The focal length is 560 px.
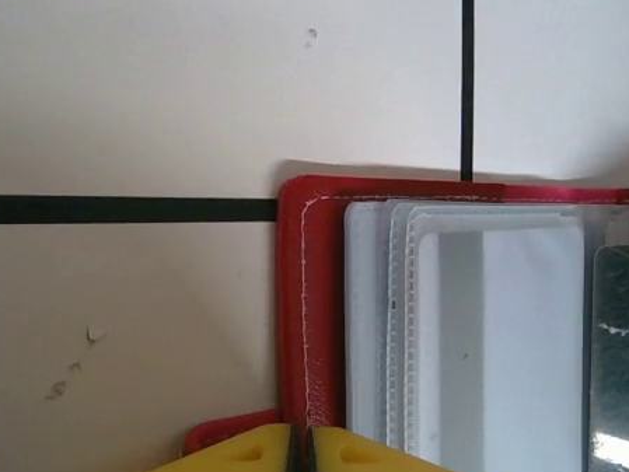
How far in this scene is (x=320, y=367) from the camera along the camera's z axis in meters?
0.098

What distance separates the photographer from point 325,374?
0.098 metres

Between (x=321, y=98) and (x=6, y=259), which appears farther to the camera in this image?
(x=321, y=98)

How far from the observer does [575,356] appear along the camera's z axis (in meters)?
0.129

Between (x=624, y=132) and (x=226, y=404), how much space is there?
0.442 feet

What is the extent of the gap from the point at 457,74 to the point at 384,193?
0.034 meters

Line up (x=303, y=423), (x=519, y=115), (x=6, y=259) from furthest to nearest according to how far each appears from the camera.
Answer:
(x=519, y=115)
(x=303, y=423)
(x=6, y=259)

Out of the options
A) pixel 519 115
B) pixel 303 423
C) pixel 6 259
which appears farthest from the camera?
pixel 519 115

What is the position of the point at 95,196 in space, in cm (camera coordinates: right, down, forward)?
(-3.2, -0.6, 8.0)

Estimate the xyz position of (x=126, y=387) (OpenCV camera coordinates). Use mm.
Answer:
(-29, 23, 83)

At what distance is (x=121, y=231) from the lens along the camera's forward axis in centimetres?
8.2

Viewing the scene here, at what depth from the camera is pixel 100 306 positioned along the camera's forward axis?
81 mm

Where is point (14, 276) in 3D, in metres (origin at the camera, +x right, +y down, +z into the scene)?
(-0.041, 0.006, 0.074)

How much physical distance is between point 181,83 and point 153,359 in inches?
1.71

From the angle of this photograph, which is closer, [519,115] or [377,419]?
[377,419]

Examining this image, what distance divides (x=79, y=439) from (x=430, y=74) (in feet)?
0.309

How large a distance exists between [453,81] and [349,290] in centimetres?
5.4

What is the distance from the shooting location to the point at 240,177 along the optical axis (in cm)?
9.3

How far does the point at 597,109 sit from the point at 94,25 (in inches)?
5.09

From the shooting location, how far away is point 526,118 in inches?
5.30

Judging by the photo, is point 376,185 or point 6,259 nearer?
point 6,259

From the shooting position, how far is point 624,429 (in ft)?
0.424

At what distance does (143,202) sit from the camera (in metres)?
0.084
